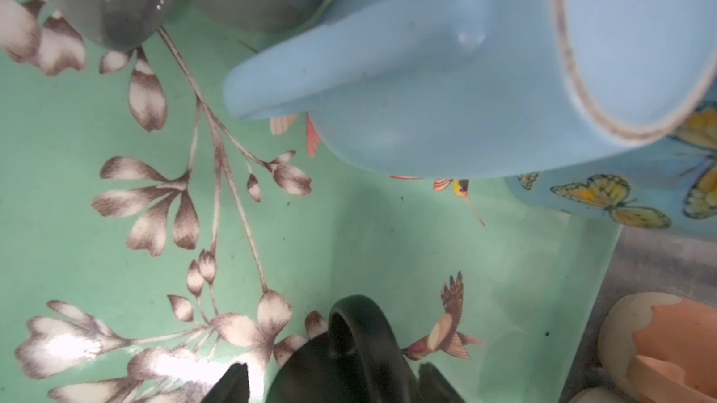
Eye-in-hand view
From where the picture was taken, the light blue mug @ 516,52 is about 5.2 cm away.
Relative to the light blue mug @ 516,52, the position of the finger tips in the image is lower.
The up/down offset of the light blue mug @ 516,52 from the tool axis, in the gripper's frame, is 8.6 cm up.
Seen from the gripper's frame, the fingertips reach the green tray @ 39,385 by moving 12.1 cm left, 3.1 cm down and 2.0 cm forward.
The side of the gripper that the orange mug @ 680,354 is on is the right.
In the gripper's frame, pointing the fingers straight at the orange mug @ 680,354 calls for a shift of 24.6 cm right and 9.3 cm down.
